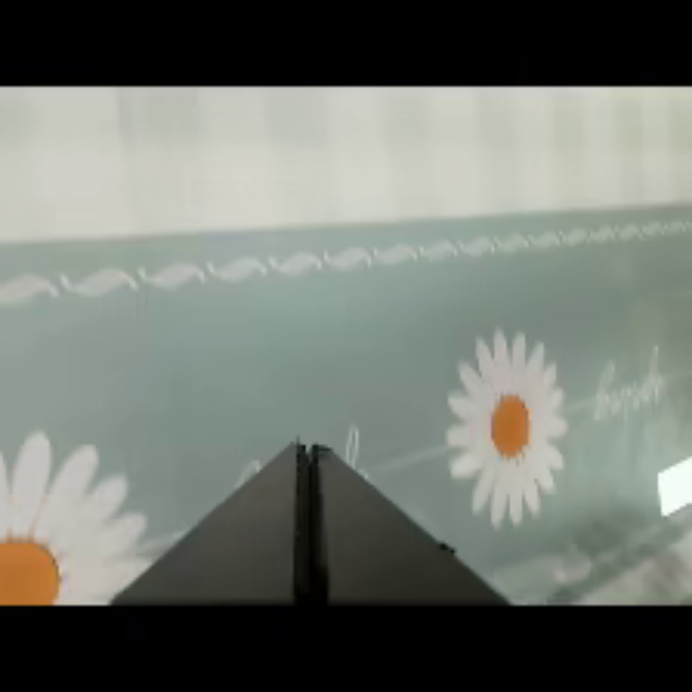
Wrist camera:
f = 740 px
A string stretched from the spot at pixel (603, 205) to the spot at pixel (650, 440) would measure 18.3 centimetres.
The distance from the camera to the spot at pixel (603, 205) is 52.7 centimetres.
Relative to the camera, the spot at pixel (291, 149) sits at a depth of 37.0 centimetres.
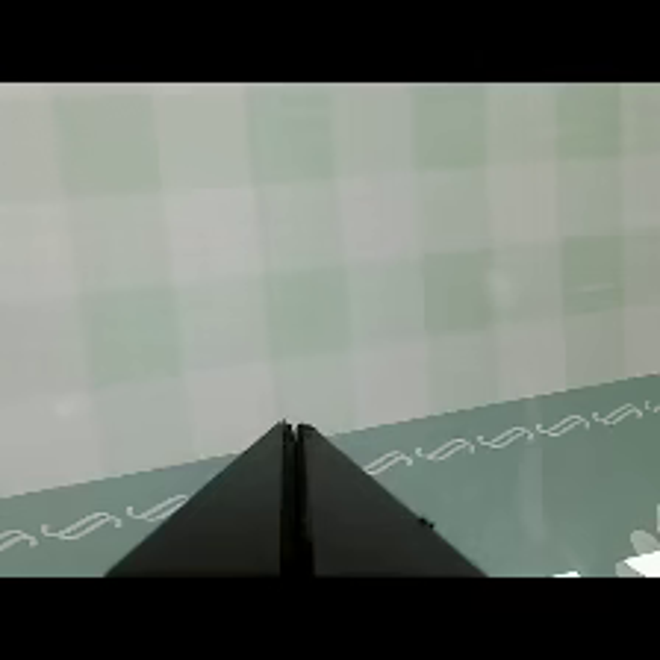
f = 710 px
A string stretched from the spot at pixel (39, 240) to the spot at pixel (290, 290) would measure 10.4 centimetres.
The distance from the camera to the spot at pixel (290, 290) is 31.1 centimetres.
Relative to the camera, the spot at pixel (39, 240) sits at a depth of 27.8 centimetres.
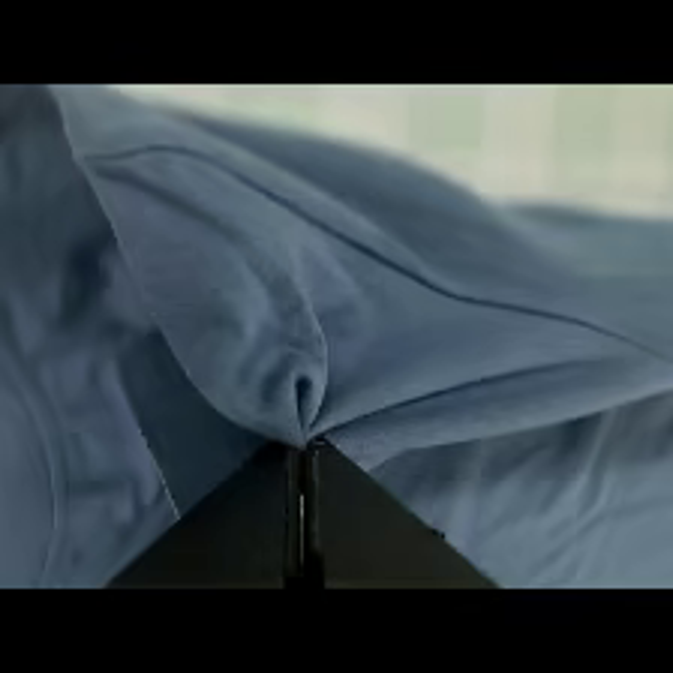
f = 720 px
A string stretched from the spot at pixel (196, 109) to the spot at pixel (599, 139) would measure 18.8 centimetres.
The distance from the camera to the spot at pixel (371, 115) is 27.6 centimetres.
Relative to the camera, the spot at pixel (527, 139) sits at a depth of 31.0 centimetres.
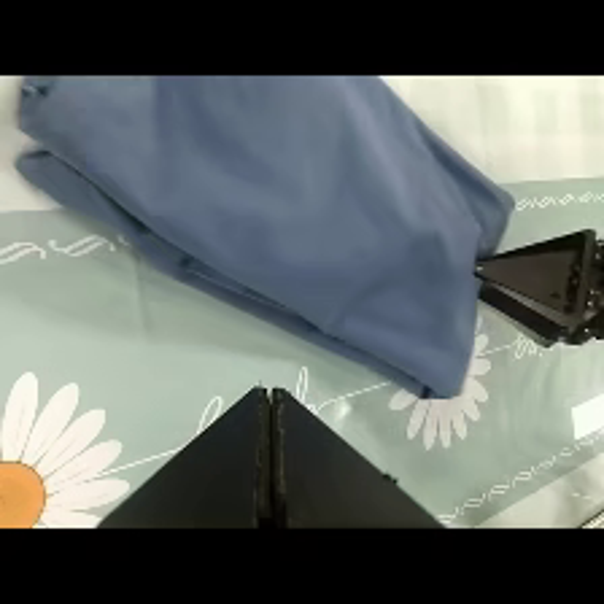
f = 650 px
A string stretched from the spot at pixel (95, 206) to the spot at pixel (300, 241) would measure 12.7 centimetres.
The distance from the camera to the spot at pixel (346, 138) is 40.5 centimetres.
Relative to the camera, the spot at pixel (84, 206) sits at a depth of 31.5 centimetres.
